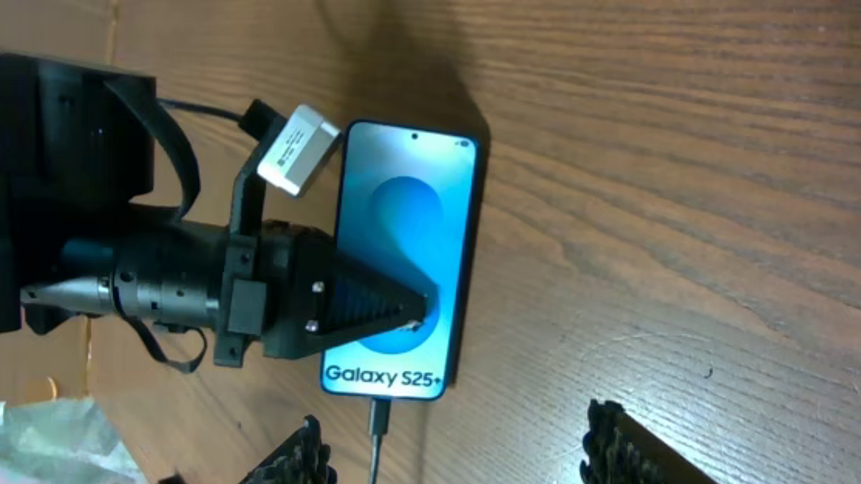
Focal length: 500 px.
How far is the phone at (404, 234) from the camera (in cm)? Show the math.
Real span ≈ 15.3 cm
Edges: (386, 396), (416, 128)
Span in pixels = √((416 - 386)² + (396 - 128)²) = 270 px
Distance = focal length × real span / span in pixels = 500 × 15.3 / 270 = 28.3 cm
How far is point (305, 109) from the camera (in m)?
0.238
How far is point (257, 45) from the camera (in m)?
0.448
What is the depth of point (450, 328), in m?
0.293
